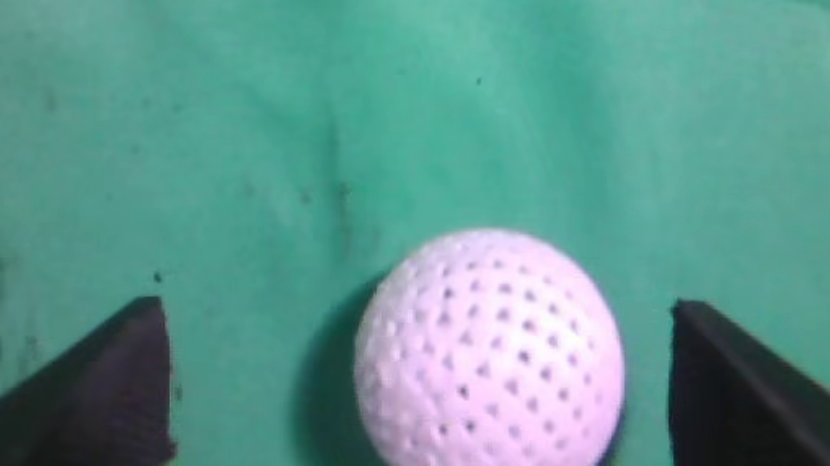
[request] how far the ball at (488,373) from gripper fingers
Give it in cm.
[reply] I estimate 2.0 centimetres.
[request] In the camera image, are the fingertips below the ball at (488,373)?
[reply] No.
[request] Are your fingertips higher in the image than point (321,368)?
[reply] Yes.
